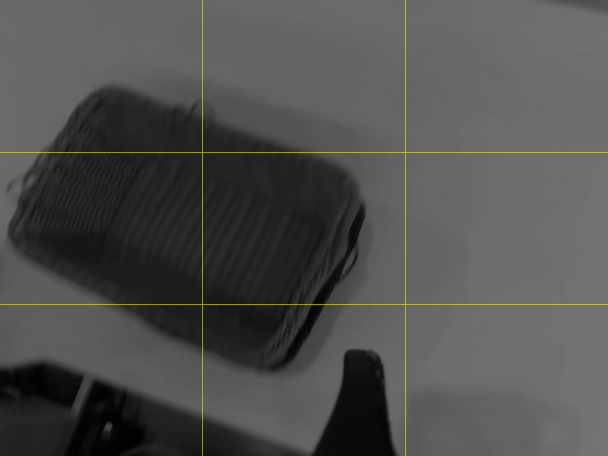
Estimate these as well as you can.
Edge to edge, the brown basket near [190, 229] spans 18.5 cm.
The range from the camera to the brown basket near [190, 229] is 61.0 cm.
